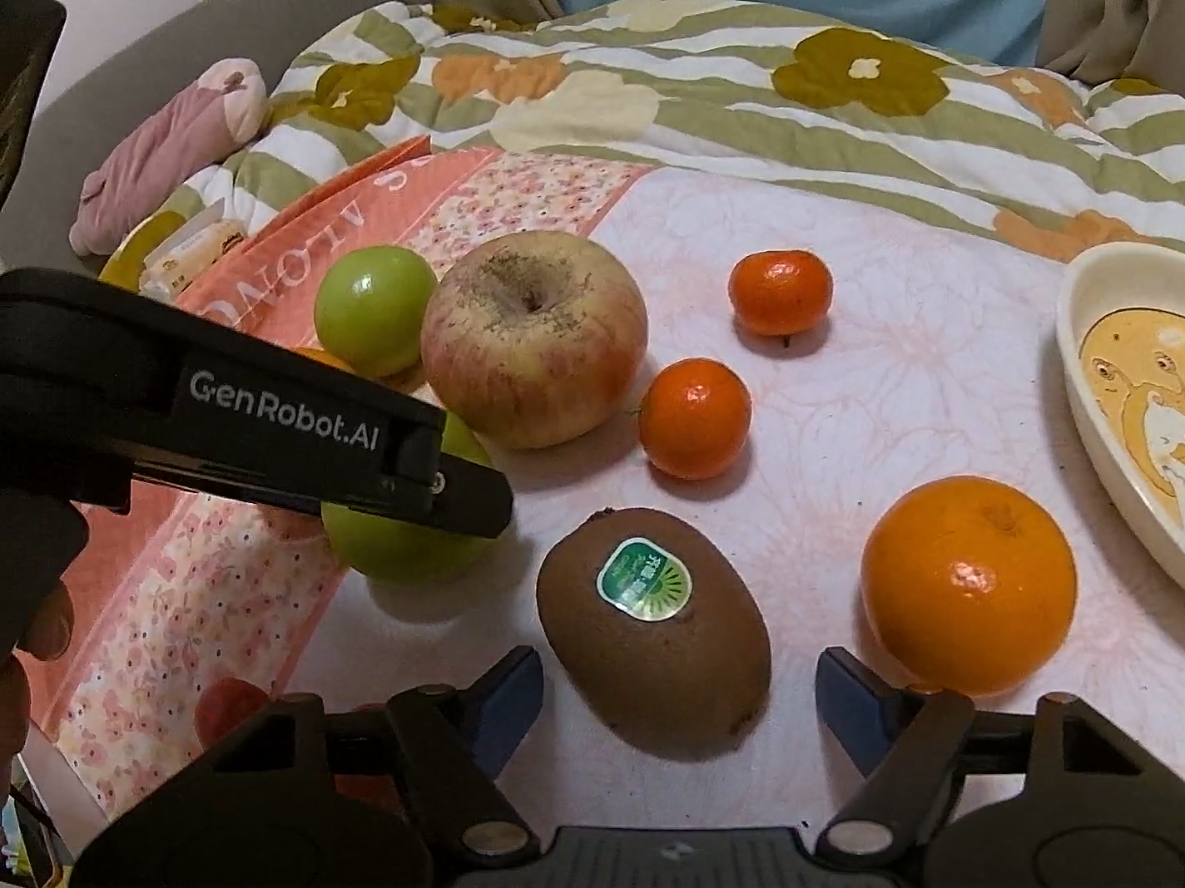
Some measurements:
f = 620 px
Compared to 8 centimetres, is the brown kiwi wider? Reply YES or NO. NO
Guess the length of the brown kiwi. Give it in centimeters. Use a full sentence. The overall length of the brown kiwi works out to 6.7 centimetres.
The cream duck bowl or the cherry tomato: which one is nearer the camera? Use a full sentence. Of the cream duck bowl and the cherry tomato, the one in front from the camera's view is the cherry tomato.
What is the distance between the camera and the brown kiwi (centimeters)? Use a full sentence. The z-distance from the camera to the brown kiwi is 13.8 centimetres.
